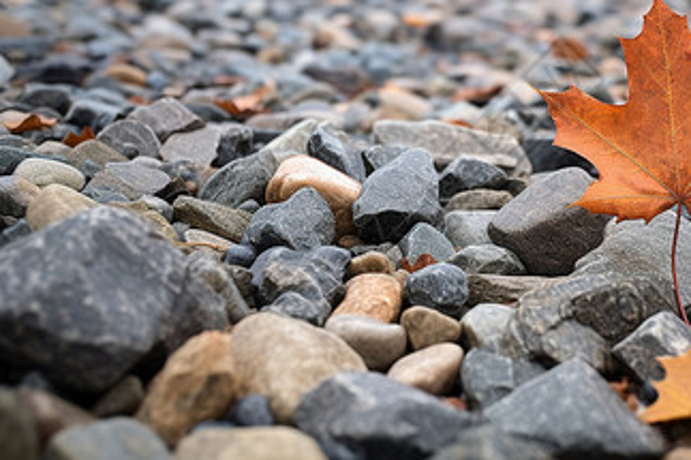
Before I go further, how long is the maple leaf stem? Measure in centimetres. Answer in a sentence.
At full length, the maple leaf stem measures close to 4.2cm.

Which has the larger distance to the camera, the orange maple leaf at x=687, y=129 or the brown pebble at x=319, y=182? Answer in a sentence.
Of the orange maple leaf at x=687, y=129 and the brown pebble at x=319, y=182, the more distant from the viewpoint is the brown pebble.

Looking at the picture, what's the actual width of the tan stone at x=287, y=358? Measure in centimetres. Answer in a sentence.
The breadth of the tan stone at x=287, y=358 is about 4.1cm.

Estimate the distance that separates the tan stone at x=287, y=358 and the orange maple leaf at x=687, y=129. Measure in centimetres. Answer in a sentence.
Taking depth into account, the tan stone at x=287, y=358 and the orange maple leaf at x=687, y=129 are 15.5cm apart.

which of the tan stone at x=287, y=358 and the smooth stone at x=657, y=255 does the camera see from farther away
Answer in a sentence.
Comparing the smooth stone at x=657, y=255 and the tan stone at x=287, y=358, the more distant object is the smooth stone.

